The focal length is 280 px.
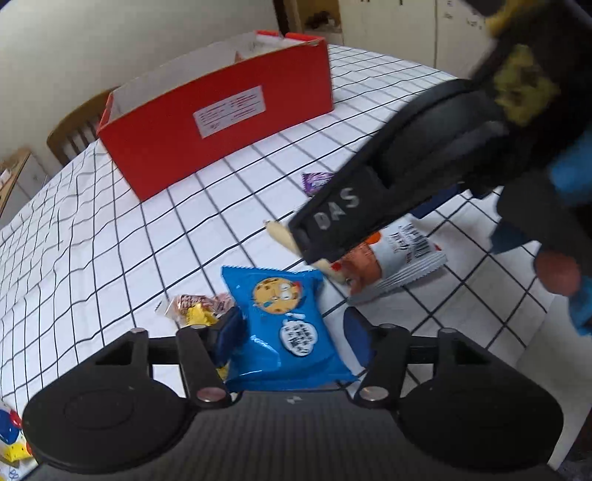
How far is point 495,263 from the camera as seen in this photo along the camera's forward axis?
0.174 metres

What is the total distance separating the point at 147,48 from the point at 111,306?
43.92 inches

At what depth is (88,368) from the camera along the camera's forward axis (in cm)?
5.8

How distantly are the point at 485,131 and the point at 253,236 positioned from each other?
0.195 meters

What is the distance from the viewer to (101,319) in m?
0.202

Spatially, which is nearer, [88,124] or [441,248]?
[441,248]

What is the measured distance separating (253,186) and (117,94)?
309mm

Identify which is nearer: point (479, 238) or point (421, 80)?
point (479, 238)

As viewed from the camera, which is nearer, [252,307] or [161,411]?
[161,411]

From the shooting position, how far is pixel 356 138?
0.958 ft

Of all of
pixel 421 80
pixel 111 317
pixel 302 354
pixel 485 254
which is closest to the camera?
pixel 302 354

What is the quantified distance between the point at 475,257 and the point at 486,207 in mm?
62

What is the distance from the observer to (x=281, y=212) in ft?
0.789

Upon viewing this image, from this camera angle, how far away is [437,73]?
40.2 cm

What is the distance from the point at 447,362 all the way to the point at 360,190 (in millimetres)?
58

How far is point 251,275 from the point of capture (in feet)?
0.551

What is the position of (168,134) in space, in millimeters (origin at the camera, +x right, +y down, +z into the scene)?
(-128, -117, 250)

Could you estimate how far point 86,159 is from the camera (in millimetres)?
397

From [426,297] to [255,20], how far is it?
53.78 inches

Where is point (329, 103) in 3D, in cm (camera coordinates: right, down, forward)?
(4.9, -18.9, 32.7)

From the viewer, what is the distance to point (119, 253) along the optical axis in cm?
24.6

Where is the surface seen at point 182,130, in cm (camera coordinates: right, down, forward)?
(-11.5, -12.2, 25.7)

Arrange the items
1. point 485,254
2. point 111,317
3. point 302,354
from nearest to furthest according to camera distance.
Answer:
point 302,354, point 485,254, point 111,317
